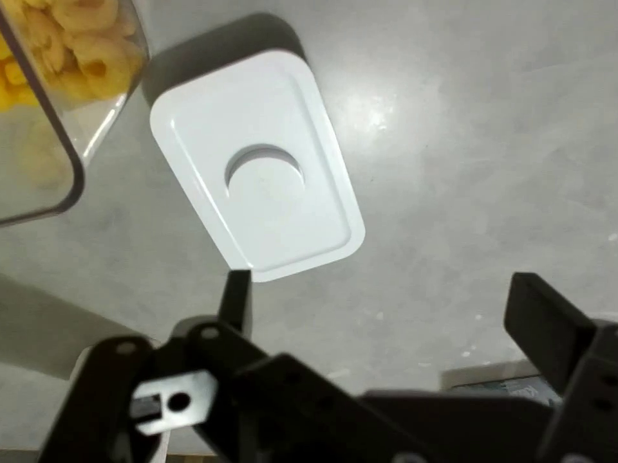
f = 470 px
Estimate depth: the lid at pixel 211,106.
About 28.3 centimeters
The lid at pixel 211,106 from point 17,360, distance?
About 34.6 centimeters
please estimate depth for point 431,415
About 9.1 centimeters
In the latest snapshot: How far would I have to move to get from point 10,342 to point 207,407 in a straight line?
About 41.7 centimeters
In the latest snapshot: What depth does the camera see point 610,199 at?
About 38.2 centimeters
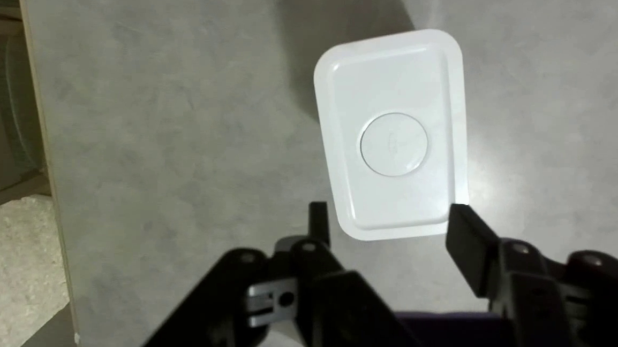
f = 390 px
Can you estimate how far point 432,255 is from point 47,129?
About 54.8 centimeters
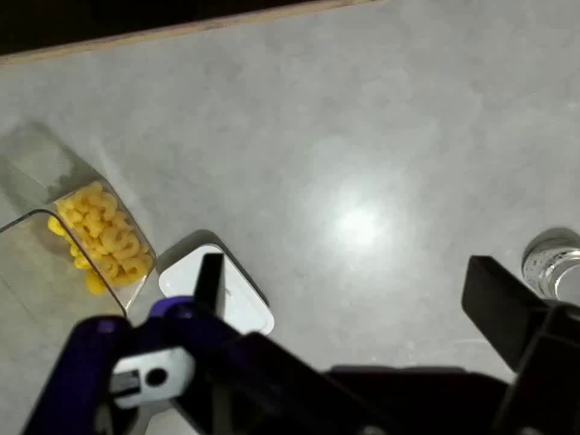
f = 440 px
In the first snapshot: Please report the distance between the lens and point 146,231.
About 37.2 centimeters
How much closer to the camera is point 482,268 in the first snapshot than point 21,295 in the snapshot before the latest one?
140.3 centimeters
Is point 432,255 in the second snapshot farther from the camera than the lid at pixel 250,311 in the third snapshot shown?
No
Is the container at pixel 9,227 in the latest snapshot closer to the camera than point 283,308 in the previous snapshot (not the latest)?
No
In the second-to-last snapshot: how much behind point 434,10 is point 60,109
About 12.4 centimeters
